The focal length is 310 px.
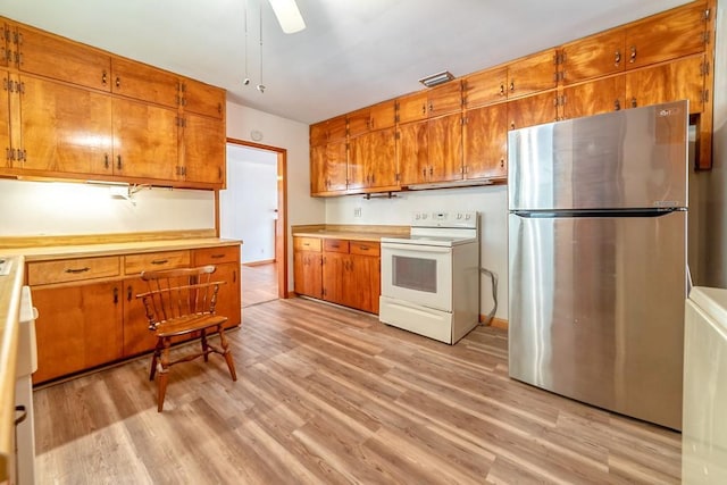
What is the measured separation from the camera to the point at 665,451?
5.06 ft

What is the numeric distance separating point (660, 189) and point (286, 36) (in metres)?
2.52

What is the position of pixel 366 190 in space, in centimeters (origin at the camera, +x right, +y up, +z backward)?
(3, 64, -387)

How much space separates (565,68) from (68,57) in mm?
3790

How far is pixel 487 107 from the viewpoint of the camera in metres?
2.87

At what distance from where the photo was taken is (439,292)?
287 cm

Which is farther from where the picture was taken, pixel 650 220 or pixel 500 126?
pixel 500 126

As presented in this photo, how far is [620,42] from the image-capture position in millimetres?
2256

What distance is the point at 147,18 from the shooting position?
2090 mm

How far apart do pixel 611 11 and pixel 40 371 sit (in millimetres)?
4408

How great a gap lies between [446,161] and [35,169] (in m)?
3.31

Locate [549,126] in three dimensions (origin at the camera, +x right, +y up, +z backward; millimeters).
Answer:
(1155, 721, -1959)

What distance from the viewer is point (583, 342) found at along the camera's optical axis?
6.22 ft

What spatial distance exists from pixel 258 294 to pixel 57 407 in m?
2.74

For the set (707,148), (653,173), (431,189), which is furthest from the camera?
(431,189)

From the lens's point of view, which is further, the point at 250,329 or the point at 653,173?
the point at 250,329

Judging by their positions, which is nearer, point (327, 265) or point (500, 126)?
point (500, 126)

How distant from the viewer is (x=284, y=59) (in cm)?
263

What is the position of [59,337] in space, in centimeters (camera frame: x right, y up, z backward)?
(-205, -64, -212)

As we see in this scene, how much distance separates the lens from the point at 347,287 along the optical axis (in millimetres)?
3781

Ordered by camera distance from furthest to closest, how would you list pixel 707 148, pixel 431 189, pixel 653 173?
pixel 431 189, pixel 707 148, pixel 653 173

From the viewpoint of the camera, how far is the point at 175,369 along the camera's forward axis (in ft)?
7.79

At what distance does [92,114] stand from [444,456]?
338 cm
